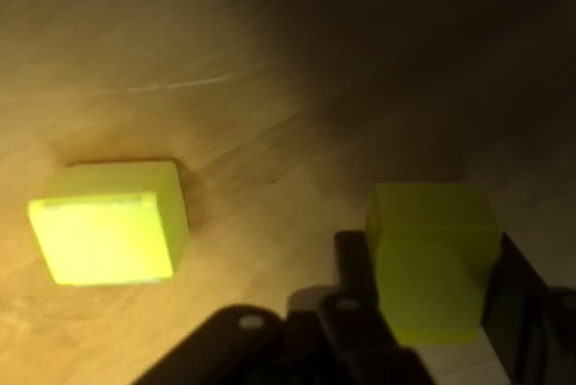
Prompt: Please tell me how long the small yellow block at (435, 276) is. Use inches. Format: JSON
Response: {"estimate_in": 1.6}

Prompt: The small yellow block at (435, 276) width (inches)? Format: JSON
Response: {"estimate_in": 1.1}

